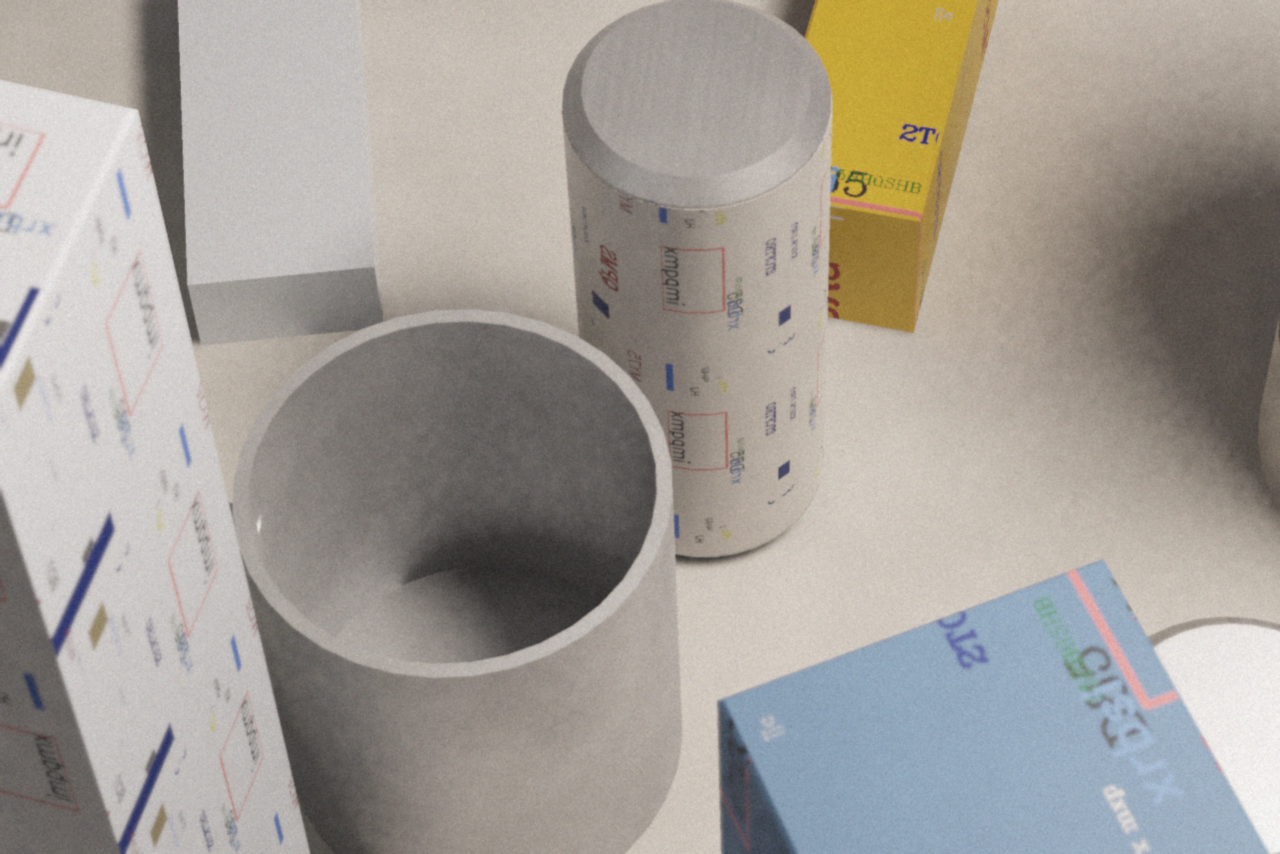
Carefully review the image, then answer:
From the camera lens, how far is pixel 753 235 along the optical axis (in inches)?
27.08

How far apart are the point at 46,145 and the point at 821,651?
0.32 metres

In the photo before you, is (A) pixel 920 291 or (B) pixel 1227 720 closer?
(B) pixel 1227 720

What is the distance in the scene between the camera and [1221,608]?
0.77 meters

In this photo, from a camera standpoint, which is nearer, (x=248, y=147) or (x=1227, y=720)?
(x=1227, y=720)

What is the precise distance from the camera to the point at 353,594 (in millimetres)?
768

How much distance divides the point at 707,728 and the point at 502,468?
0.237 feet

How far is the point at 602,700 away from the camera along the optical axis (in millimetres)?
688

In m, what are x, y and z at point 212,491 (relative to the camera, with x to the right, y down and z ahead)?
(-0.069, 0.010, 0.568)

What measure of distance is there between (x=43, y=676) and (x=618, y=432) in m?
0.21

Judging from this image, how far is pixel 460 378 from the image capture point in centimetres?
72.2

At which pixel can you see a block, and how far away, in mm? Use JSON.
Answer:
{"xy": [277, 169], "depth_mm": 821}

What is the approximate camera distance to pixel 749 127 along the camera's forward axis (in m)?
0.68

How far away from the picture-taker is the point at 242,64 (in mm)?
840

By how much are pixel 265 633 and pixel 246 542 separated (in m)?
0.02

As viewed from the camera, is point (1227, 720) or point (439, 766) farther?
point (439, 766)

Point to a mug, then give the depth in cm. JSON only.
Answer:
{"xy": [463, 556], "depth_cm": 77.7}

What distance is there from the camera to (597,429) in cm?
71.8

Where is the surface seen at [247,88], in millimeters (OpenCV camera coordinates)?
(-93, -80, 836)
